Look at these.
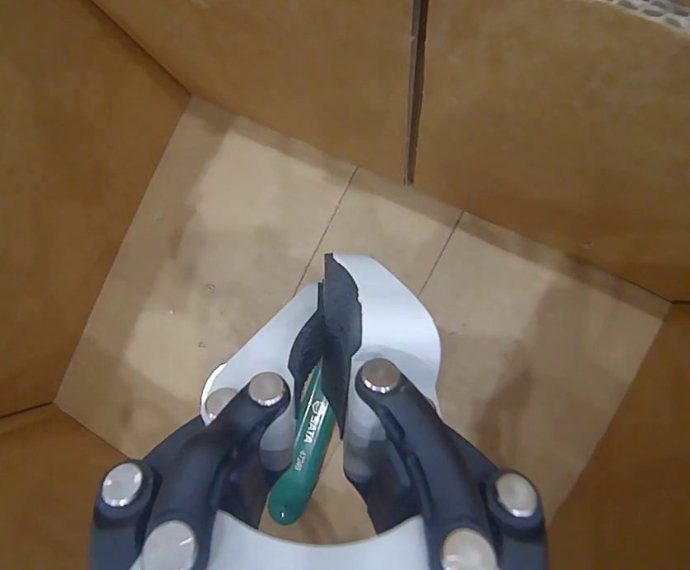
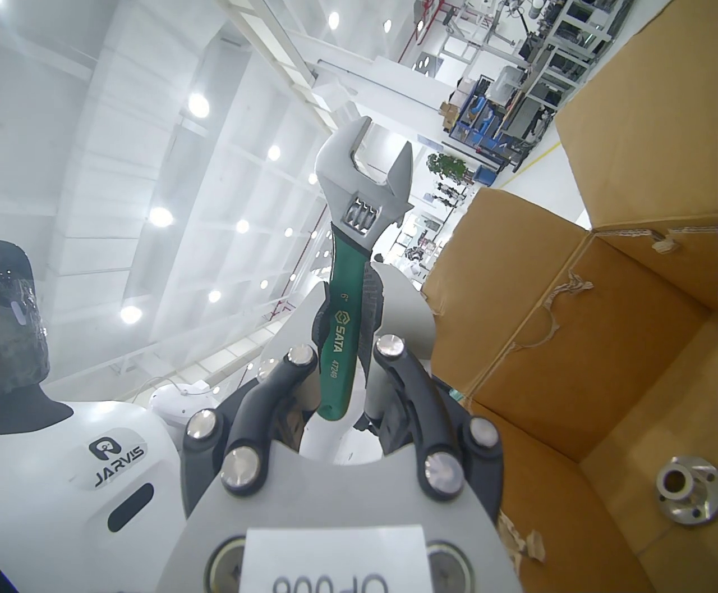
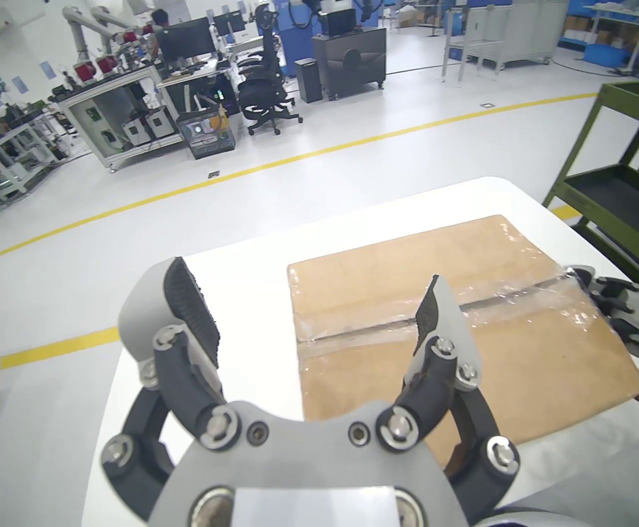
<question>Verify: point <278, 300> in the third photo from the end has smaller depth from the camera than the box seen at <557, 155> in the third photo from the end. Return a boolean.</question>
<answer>false</answer>
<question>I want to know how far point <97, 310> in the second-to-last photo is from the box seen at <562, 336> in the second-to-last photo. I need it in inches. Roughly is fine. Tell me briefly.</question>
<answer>Best guess: 177 inches.</answer>
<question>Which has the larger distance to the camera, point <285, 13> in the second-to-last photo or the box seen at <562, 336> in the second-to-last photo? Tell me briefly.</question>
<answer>Point <285, 13> in the second-to-last photo lies farther out.</answer>
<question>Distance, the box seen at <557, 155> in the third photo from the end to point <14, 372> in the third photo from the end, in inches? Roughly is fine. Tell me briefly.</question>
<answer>~11 inches</answer>
